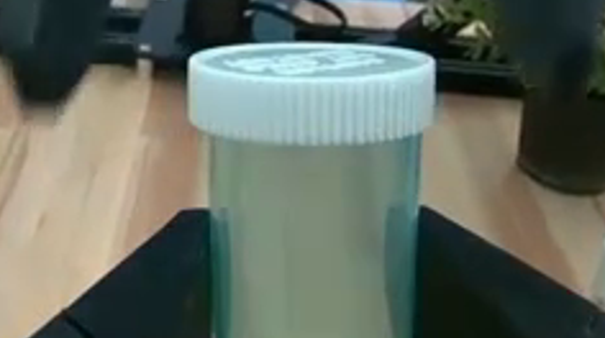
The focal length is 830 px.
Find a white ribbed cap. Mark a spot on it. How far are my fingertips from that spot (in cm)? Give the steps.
Where the fingertips would meet: pixel (303, 248), depth ~ 11.0 cm
White ribbed cap: pixel (278, 93), depth ~ 8.2 cm
Forward = object depth - fingertip depth = 8.2 - 11.0 = -2.8 cm
Right of the fingertips ~ -0.5 cm
Down from the fingertips ~ -2.0 cm
Distance = sqrt(forward**2 + right**2 + down**2) = sqrt((-2.8)**2 + (-0.5)**2 + (-2.0)**2) = 3.5 cm
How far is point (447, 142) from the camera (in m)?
0.60
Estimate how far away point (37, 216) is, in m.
0.49
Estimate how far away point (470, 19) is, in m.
0.53
